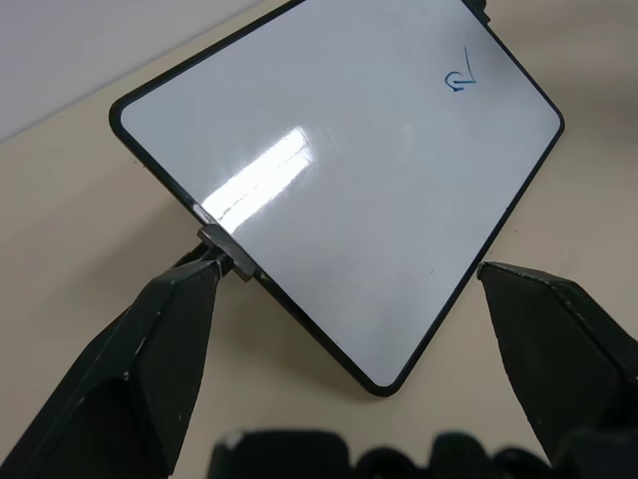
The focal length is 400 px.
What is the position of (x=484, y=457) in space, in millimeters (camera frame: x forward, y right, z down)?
(55, 23, 30)

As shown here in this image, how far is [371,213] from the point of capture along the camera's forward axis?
8.87 inches

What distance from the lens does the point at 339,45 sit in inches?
9.76

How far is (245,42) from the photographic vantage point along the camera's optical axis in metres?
0.222

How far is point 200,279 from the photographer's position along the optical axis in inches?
3.54

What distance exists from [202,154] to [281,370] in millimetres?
126

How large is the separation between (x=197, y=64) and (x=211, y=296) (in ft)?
0.512

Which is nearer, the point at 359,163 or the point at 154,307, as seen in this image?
the point at 154,307

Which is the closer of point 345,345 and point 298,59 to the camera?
point 345,345

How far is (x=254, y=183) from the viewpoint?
202 millimetres

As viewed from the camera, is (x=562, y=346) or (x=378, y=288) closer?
(x=562, y=346)

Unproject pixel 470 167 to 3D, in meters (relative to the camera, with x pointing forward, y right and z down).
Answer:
(0.265, 0.101, -0.049)

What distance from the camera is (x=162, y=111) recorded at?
0.193 meters

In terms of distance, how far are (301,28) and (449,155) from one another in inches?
4.84

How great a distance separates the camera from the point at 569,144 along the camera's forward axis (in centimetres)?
31.3

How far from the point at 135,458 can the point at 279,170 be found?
16.3 centimetres

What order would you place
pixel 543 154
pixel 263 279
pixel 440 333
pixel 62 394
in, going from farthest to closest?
pixel 543 154
pixel 440 333
pixel 263 279
pixel 62 394

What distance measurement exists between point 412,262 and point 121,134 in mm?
164

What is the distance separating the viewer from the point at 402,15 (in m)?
0.278

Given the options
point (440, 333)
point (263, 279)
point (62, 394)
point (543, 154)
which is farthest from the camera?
point (543, 154)

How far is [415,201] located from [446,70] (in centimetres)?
11.1

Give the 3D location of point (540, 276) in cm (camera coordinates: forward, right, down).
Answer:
(8.2, 4.6, 0.8)

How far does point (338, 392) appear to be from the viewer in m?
0.212
